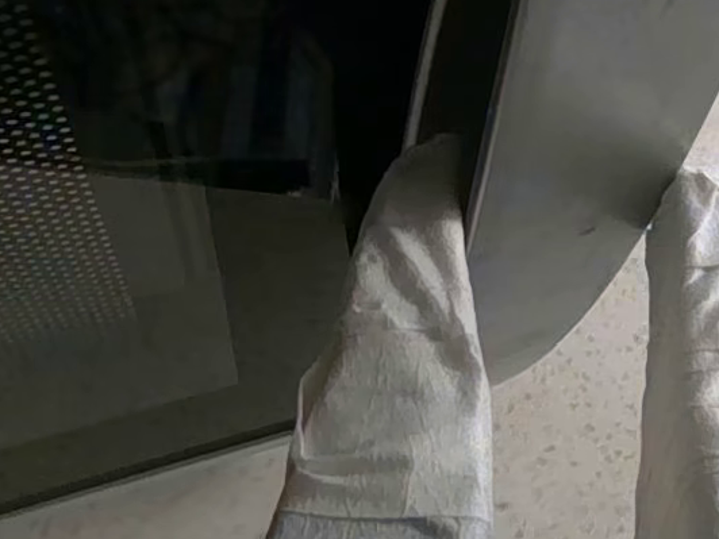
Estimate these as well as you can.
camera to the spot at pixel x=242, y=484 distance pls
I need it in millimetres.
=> ~258 millimetres.
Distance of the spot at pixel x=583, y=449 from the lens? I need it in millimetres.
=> ~263 millimetres.
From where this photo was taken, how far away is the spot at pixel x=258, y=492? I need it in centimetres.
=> ~25.7 centimetres.
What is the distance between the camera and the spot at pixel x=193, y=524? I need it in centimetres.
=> ~25.0 centimetres.
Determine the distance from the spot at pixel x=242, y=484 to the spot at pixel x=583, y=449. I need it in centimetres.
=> ~10.2 centimetres.
